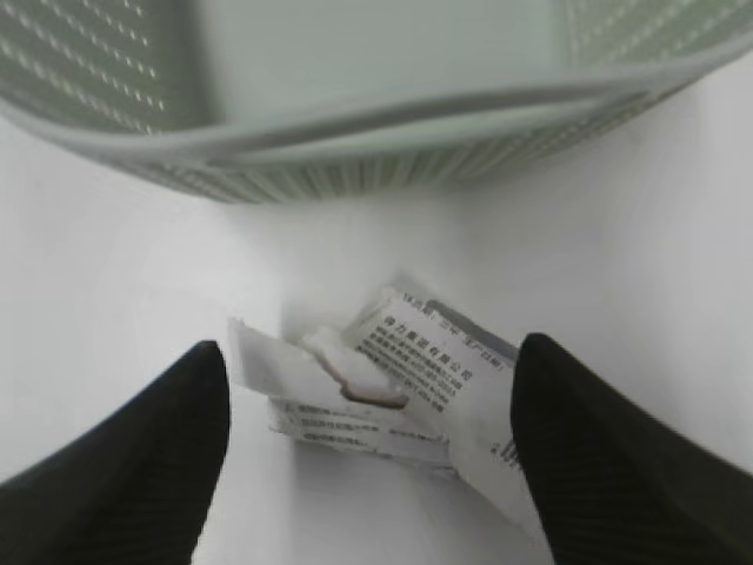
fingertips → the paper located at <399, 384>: 0.039 m
